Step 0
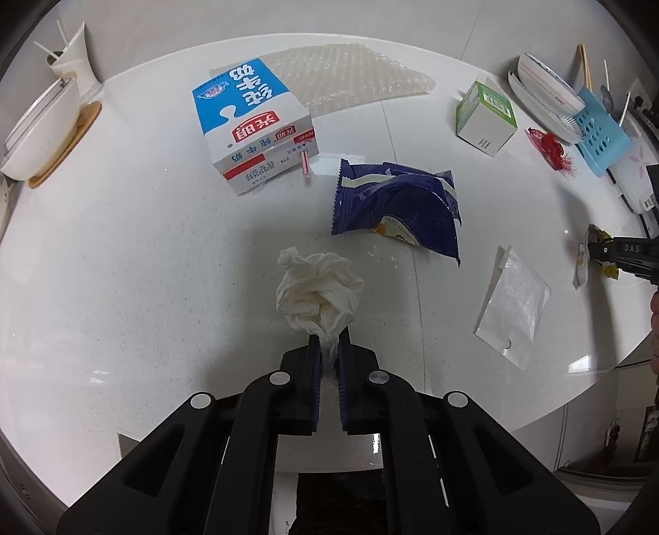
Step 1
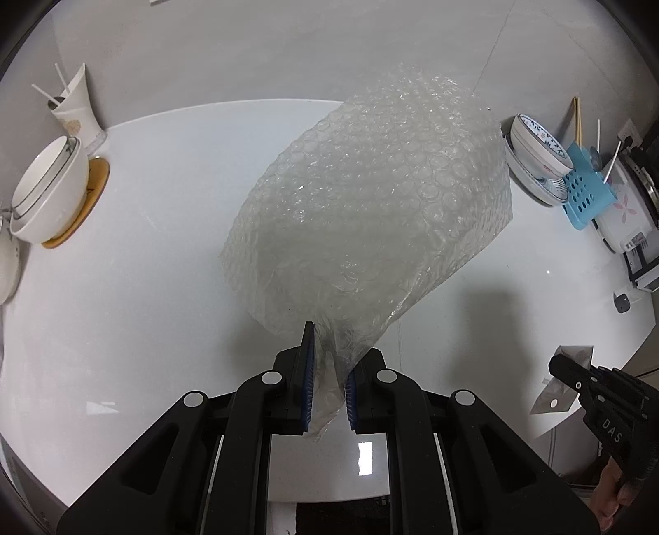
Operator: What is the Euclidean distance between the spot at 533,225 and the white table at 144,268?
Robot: 55.9 cm
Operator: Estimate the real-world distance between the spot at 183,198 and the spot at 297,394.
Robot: 28.4 cm
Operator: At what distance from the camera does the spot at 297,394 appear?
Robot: 7.2 cm
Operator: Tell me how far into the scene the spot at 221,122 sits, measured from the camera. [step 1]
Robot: 33.0 cm
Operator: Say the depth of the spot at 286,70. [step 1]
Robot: 31.2 cm
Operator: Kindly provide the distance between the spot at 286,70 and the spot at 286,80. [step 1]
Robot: 2.1 cm
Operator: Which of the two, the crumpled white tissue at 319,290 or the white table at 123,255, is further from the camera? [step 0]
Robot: the white table
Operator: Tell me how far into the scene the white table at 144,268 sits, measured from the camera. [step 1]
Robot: 22.4 cm
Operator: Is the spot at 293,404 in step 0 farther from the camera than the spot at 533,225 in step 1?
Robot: no
